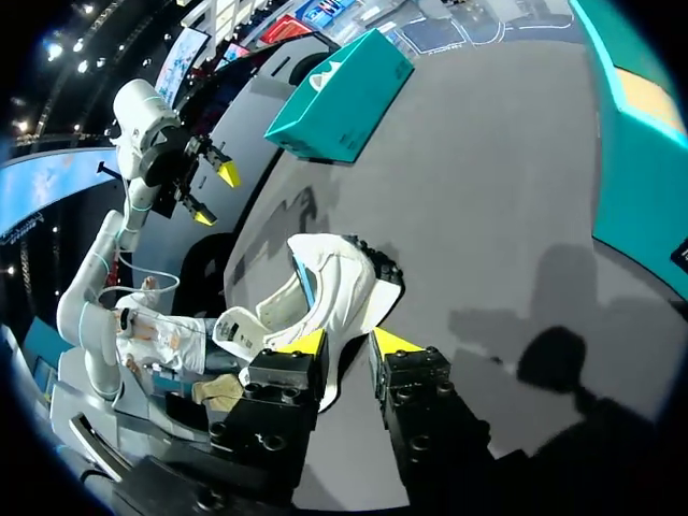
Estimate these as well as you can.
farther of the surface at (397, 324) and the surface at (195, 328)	the surface at (195, 328)
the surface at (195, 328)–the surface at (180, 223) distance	1543mm
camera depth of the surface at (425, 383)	72mm
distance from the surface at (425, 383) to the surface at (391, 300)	176mm
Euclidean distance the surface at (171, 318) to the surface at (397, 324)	1536mm
